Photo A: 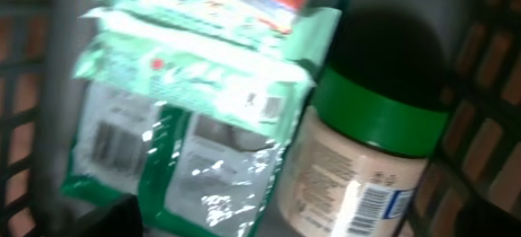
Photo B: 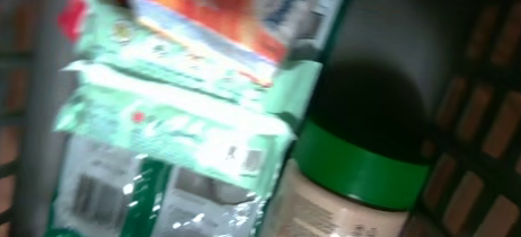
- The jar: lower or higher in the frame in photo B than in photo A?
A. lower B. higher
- A.
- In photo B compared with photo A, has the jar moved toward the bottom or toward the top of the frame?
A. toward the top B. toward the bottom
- B.
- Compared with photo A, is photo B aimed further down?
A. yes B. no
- B.
